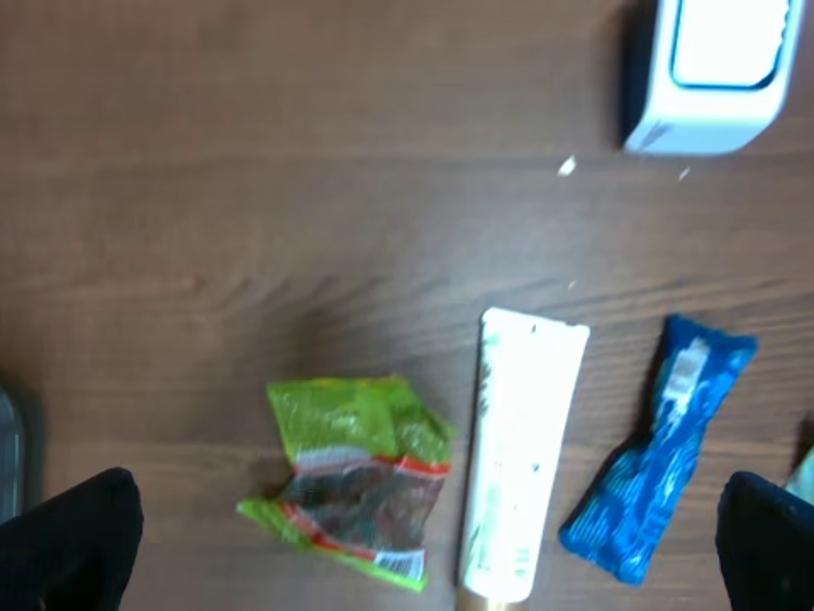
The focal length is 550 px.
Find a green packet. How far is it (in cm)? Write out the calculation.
Location: (365, 440)
Endpoints: (329, 555), (375, 379)
Apparent size = √((375 − 329)² + (555 − 379)²) = 182 px
Physical size ≈ 12.1 cm
Distance from the camera = focal length × physical size ÷ apparent size = 550 × 12.1 ÷ 182 = 36.6 cm
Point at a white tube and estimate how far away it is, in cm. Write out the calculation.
Location: (531, 347)
Endpoints: (472, 452), (555, 469)
Apparent size = √((555 − 472)² + (469 − 452)²) = 85 px
Physical size ≈ 5.9 cm
Distance from the camera = focal length × physical size ÷ apparent size = 550 × 5.9 ÷ 85 = 38.2 cm
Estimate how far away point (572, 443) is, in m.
0.406
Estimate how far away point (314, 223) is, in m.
0.408
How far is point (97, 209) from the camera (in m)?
0.406
